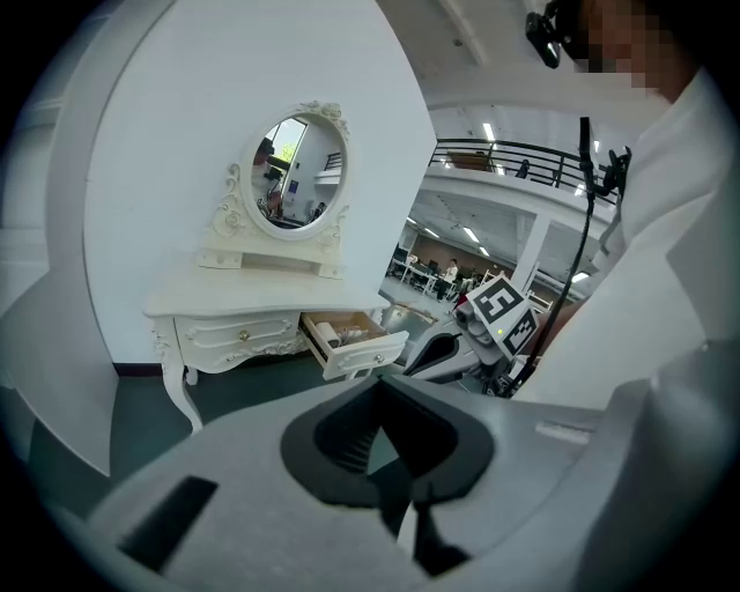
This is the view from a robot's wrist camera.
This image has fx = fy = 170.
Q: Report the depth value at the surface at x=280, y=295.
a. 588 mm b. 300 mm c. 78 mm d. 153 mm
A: a
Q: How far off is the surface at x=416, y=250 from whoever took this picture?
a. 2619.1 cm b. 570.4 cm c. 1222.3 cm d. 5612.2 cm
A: b
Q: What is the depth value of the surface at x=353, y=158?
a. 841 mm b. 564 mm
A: a
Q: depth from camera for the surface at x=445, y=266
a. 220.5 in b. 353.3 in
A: a
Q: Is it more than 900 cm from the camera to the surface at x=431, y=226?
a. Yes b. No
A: b
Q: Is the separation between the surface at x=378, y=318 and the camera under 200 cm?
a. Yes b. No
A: a
